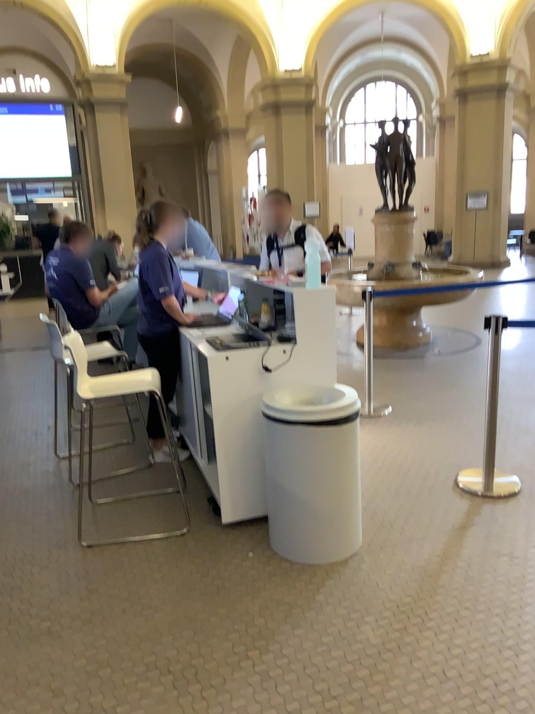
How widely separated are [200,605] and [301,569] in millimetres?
479

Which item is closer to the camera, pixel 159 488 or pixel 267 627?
pixel 267 627

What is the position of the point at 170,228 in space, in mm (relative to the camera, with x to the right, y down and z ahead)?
(-600, -767, 3607)

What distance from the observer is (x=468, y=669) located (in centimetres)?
202

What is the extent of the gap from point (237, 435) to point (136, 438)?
1510 millimetres

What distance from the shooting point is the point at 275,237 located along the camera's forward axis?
13.6 ft

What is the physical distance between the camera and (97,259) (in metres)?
4.88

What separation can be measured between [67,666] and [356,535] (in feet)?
4.28

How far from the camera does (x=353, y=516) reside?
268cm

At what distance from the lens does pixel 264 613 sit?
2340 mm

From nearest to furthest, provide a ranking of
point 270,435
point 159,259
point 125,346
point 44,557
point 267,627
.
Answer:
point 267,627 → point 270,435 → point 44,557 → point 159,259 → point 125,346

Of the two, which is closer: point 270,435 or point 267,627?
point 267,627

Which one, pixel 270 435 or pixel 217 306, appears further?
pixel 217 306

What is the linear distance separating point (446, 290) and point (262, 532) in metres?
2.78

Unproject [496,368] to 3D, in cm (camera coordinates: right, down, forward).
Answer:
(121, 7, 316)

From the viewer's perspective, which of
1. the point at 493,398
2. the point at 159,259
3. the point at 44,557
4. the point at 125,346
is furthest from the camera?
the point at 125,346

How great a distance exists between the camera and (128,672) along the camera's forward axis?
2.06 metres

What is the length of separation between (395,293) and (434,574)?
262cm

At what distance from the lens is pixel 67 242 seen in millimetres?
4430

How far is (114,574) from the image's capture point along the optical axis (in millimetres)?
2654

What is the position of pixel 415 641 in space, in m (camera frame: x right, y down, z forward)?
(0.53, 1.04, 2.15)

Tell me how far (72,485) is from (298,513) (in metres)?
1.63

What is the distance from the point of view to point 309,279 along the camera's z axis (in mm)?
3027
